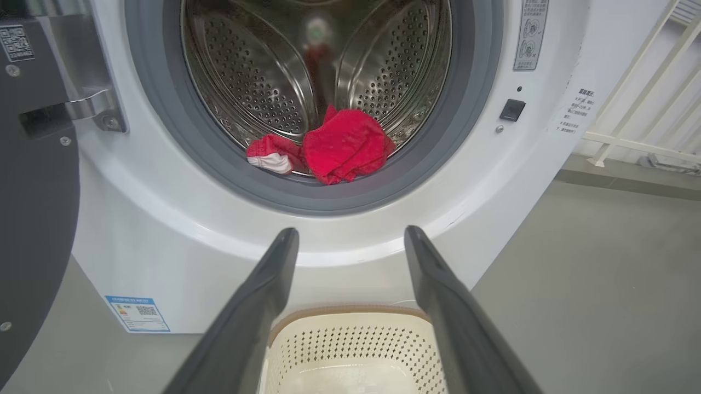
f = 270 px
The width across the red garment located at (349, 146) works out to 96 millimeters.
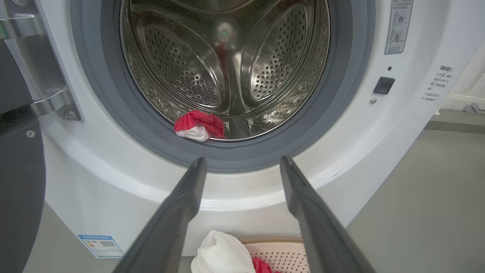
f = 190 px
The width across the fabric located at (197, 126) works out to 53 millimeters.
